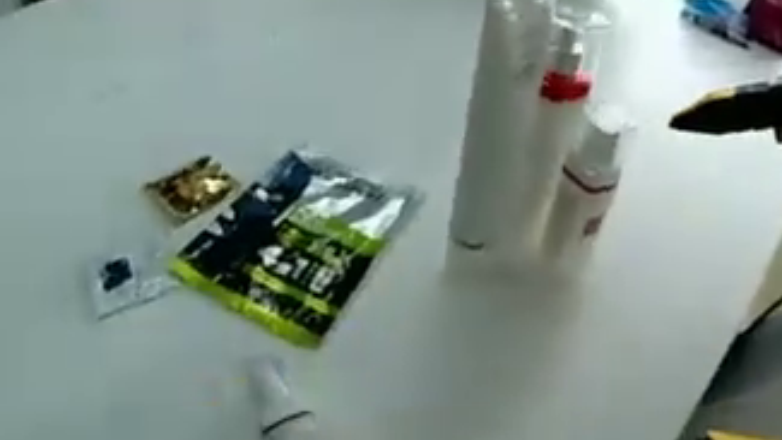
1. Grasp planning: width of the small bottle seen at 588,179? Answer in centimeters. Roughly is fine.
3 cm
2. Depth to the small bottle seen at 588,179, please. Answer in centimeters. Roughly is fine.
28 cm
